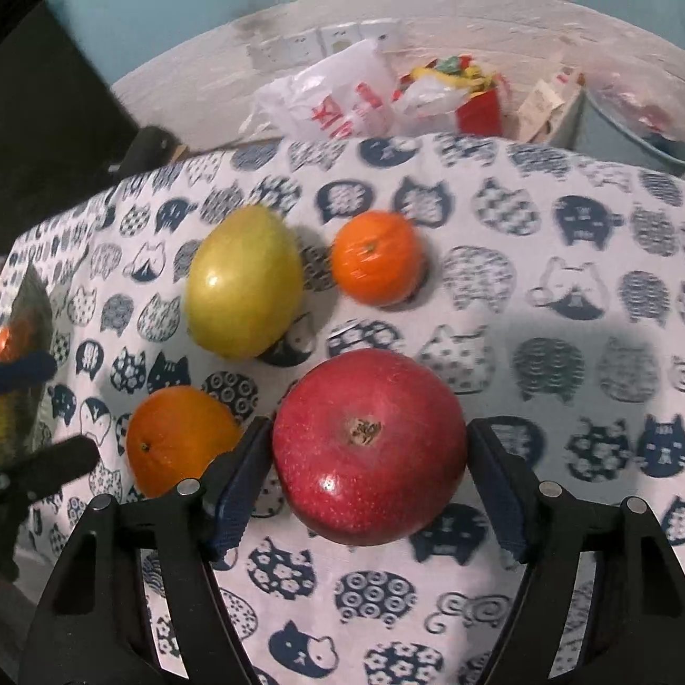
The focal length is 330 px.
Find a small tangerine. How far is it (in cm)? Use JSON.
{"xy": [377, 258], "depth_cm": 14.0}
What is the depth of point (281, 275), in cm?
14.6
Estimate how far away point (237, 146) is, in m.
0.787
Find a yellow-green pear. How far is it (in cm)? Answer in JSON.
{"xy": [242, 282], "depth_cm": 13.7}
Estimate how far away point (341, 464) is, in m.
0.085
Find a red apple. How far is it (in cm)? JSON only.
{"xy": [370, 444], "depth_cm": 8.6}
